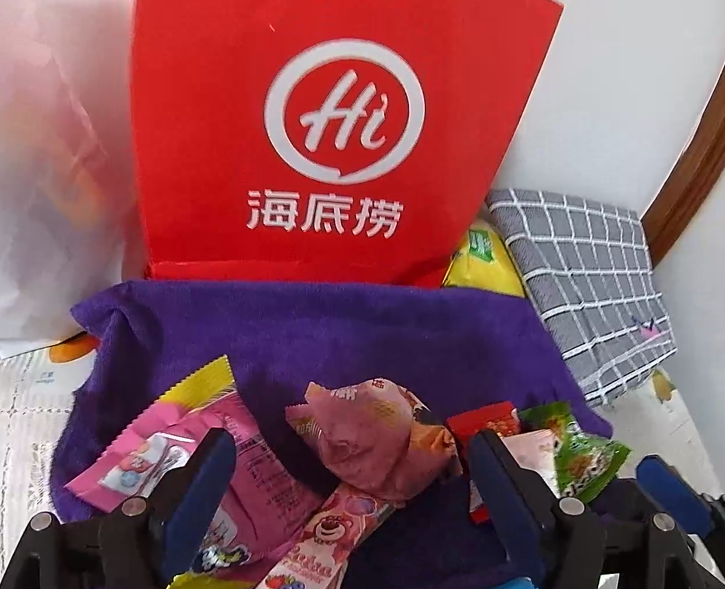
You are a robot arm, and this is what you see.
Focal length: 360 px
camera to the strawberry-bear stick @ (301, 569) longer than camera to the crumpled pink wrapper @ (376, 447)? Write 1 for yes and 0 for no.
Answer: 0
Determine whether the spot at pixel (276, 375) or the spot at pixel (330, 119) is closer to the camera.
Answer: The spot at pixel (330, 119).
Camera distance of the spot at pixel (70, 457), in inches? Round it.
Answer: Approx. 4 inches.
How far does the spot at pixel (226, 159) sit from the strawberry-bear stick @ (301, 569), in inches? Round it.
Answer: Approx. 8 inches.
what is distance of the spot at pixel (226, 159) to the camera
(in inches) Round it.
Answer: Approx. 7 inches.
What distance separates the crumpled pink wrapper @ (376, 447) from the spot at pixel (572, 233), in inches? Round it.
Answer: Approx. 14 inches.
